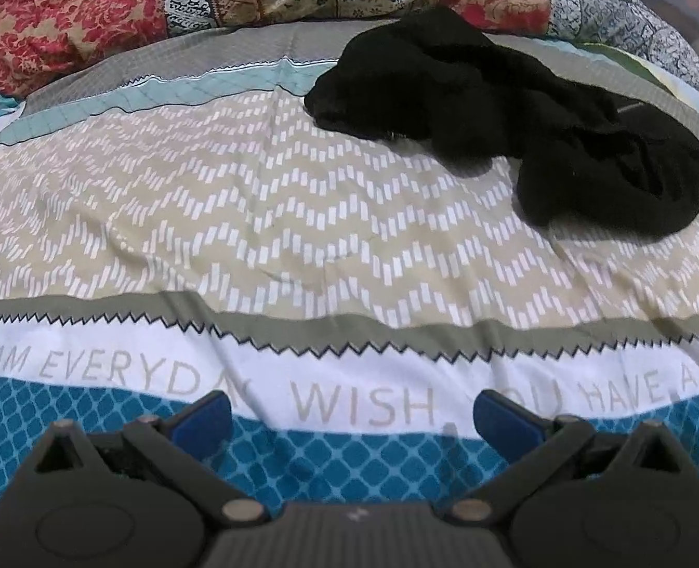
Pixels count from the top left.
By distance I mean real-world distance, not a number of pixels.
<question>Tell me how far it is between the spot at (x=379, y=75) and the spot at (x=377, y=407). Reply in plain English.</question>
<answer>Straight-line distance, the spot at (x=379, y=75) to the spot at (x=377, y=407): 25.1 cm.</answer>
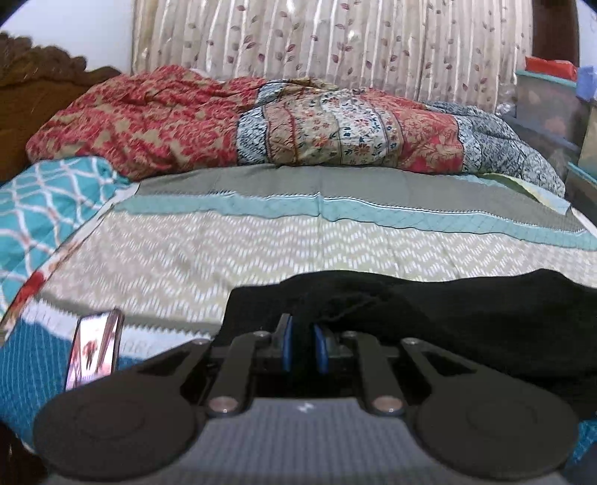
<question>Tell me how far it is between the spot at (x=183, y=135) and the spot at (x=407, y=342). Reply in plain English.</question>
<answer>Straight-line distance, the spot at (x=183, y=135) to the spot at (x=407, y=342): 72.7 cm.</answer>
